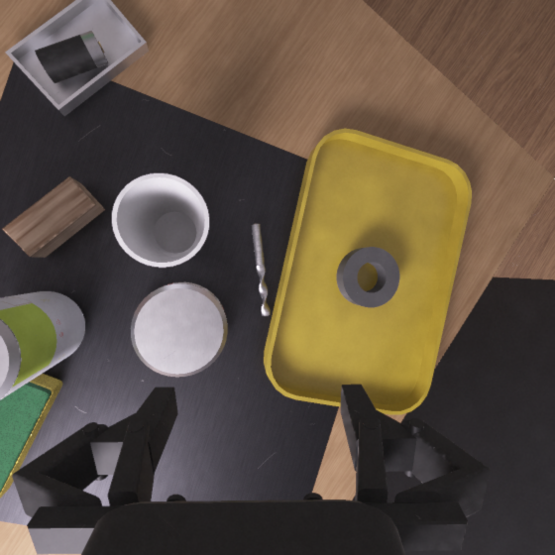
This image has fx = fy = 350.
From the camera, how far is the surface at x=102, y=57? Maybe 30.6 cm.
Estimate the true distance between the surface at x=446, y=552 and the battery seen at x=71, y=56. They're about 76.2 cm apart.
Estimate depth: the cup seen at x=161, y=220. Roughly 33.6 cm from the viewpoint.
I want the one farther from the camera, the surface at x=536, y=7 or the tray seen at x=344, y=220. the surface at x=536, y=7
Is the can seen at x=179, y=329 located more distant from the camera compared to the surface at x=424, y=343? no
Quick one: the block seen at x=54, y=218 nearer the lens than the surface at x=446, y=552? yes
